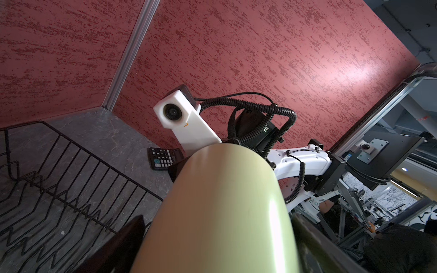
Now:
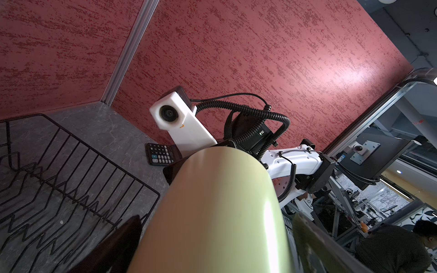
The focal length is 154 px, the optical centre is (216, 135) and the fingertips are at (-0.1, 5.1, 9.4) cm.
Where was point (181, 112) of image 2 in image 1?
[185, 111]
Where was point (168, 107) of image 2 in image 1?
[172, 105]
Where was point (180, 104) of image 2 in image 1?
[184, 102]
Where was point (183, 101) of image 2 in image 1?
[187, 100]
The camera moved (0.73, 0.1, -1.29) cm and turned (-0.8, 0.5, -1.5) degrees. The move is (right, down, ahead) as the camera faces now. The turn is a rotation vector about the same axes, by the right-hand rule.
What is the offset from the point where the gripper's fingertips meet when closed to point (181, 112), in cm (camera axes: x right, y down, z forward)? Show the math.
In image 1: (185, 111)
Lens distortion: small
Without the rotation = (185, 111) rotated by (0.8, -0.5, 1.5) degrees = (184, 108)
Disparity in y = 108 - 112 = -4 px, too small to triangulate
Depth ≈ 17.3 cm
Right of the camera ≈ -3.9 cm
Down from the camera ≈ -2.4 cm
Offset = (right, down, depth) - fingertips = (-3.9, -2.4, 17.3) - (-0.1, 5.1, 9.4) = (-3.8, -7.5, 7.9) cm
Would closing now pinch that exact spot? no
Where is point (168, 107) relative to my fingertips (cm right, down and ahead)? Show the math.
In image 1: (172, 105)
Lens distortion: small
Without the rotation = (172, 105) rotated by (0.8, -0.5, 1.5) degrees = (171, 102)
Disparity in y = 102 - 107 = -5 px, too small to triangulate
Depth ≈ 17.1 cm
Right of the camera = (x - centre x) · depth / focal length = (168 - 216) · 17.1 / 154 = -5.3 cm
Down from the camera = (y - centre y) · depth / focal length = (107 - 135) · 17.1 / 154 = -3.1 cm
Offset = (right, down, depth) - fingertips = (-5.3, -3.1, 17.1) - (-0.1, 5.1, 9.4) = (-5.2, -8.2, 7.7) cm
Would closing now pinch that exact spot? no
